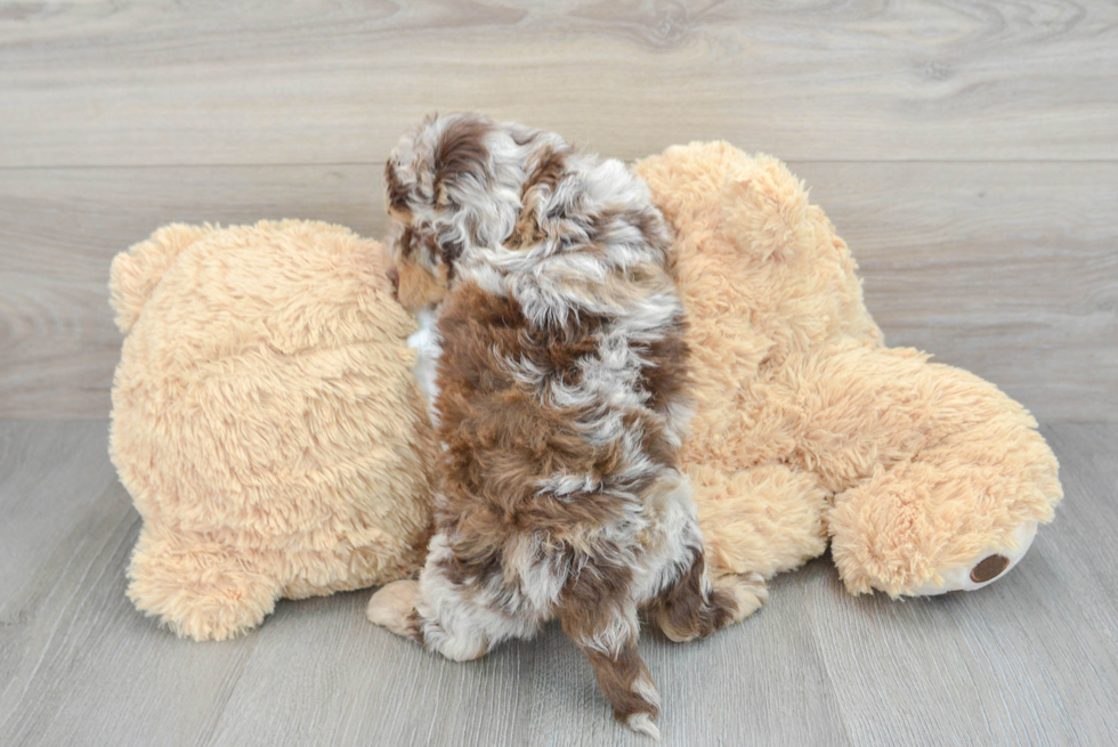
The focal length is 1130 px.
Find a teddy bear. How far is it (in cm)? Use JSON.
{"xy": [349, 423], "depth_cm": 58.7}
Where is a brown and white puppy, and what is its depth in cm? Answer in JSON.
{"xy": [551, 406], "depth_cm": 52.4}
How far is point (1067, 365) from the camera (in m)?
0.745
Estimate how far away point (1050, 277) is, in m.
0.715
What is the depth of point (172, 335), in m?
0.590
